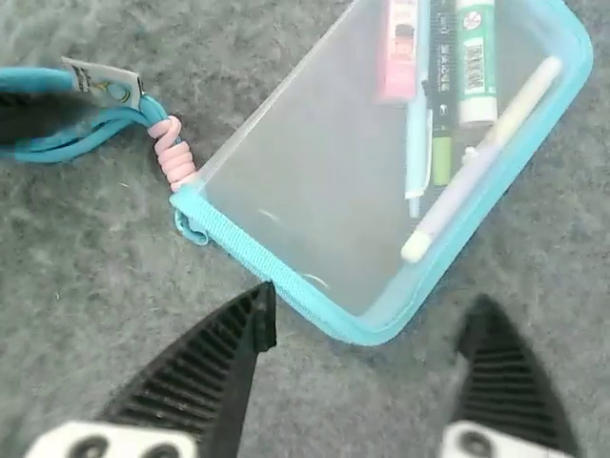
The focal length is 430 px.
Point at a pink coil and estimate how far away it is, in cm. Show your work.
Position in the image: (172, 154)
Opposite edges: (162, 121), (183, 182)
Span in the image = √((183 - 162)² + (182 - 121)²) = 65 px
Actual span ≈ 3.0 cm
Depth = focal length · actual span / span in the image = 430 · 3.0 / 65 = 19.8 cm
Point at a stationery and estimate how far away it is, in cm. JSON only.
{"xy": [448, 86], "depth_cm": 23.8}
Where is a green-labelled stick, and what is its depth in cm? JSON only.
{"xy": [477, 62], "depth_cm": 24.0}
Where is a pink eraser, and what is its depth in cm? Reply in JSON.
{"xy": [400, 49], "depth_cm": 23.5}
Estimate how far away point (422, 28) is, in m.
0.237
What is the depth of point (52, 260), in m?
0.211
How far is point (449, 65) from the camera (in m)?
0.239
